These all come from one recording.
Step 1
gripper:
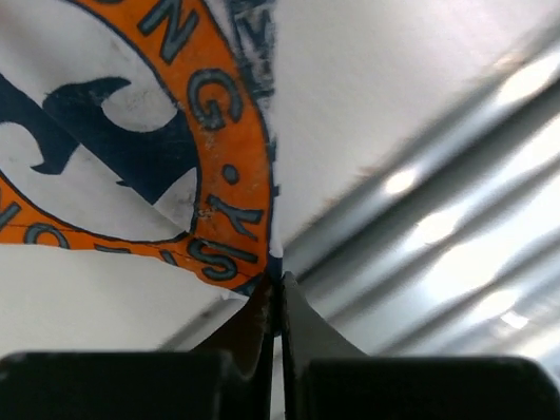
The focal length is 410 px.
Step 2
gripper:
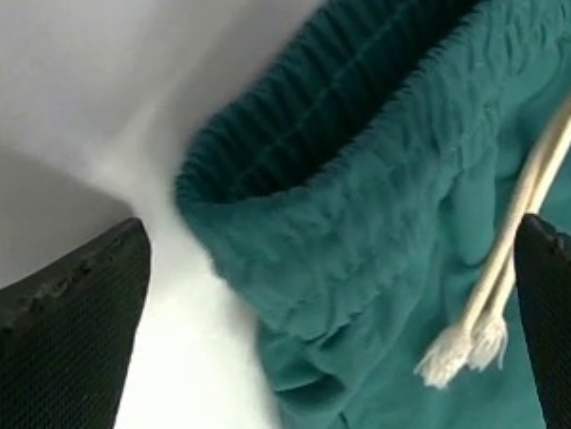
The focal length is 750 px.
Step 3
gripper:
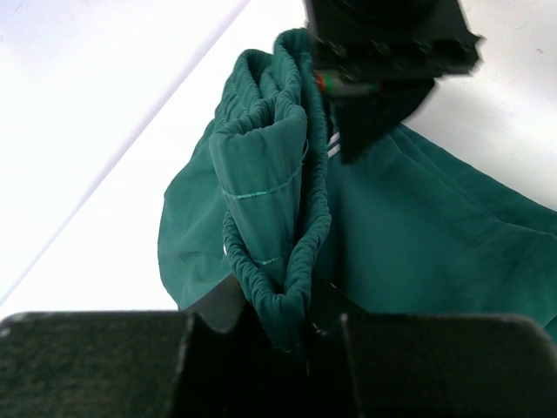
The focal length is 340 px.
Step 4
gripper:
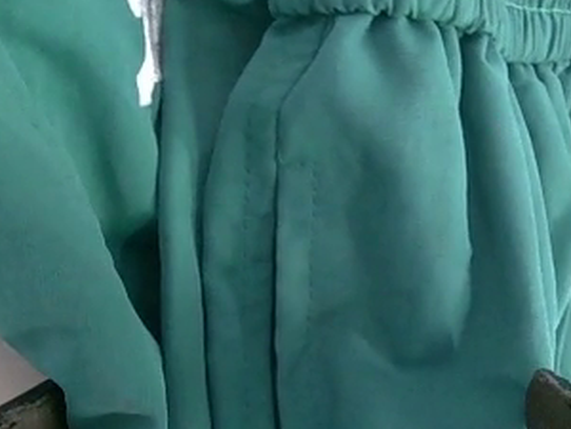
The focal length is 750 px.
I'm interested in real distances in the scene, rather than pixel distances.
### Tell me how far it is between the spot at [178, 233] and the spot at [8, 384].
around 0.046 metres

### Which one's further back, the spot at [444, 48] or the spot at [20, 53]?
the spot at [444, 48]

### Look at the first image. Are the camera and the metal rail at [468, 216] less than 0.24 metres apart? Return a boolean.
true

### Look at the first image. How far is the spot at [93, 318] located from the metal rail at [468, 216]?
around 0.172 metres

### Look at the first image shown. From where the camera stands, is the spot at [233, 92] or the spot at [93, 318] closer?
the spot at [233, 92]

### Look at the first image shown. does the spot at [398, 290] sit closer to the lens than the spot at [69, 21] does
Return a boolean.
false

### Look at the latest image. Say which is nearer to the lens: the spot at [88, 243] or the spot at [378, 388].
the spot at [88, 243]

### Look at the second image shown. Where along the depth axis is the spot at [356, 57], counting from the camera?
around 0.153 metres

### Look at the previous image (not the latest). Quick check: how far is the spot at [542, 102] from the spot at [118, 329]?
around 0.290 metres

